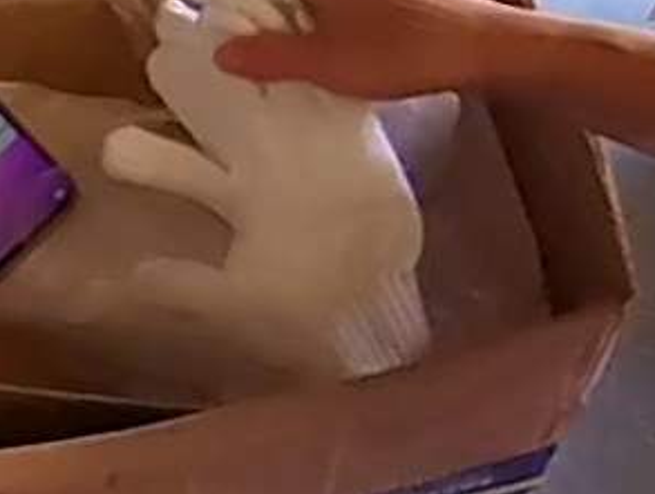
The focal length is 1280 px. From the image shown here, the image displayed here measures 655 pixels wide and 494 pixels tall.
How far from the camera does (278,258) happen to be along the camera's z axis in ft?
1.885

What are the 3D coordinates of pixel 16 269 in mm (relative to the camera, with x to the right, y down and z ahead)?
(-155, 11, 634)

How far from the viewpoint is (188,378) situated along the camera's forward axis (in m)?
0.650

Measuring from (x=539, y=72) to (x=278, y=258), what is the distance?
0.151m

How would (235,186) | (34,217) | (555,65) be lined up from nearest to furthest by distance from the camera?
1. (555,65)
2. (235,186)
3. (34,217)

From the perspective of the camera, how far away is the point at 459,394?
1.712 ft

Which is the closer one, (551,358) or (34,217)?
(551,358)

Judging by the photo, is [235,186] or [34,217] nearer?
[235,186]

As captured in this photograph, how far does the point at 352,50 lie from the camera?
511 millimetres

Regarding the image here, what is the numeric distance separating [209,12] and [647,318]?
3.724 ft

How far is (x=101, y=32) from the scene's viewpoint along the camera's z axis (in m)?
0.665

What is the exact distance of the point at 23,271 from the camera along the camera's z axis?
2.081ft

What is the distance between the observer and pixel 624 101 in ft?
1.611

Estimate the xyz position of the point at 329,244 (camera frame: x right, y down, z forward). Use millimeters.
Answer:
(1, -1, 568)

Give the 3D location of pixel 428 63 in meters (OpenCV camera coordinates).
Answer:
(0.039, -0.071, 0.497)

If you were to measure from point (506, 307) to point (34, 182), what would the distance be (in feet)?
0.787

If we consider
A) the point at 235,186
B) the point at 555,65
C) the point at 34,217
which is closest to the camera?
the point at 555,65

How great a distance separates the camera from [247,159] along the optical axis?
0.561 metres

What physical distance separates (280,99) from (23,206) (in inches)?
6.47

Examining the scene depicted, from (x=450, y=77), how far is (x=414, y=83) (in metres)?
0.015

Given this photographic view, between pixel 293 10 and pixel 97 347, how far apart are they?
211mm

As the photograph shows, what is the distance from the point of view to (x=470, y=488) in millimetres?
639

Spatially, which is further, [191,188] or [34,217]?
[34,217]
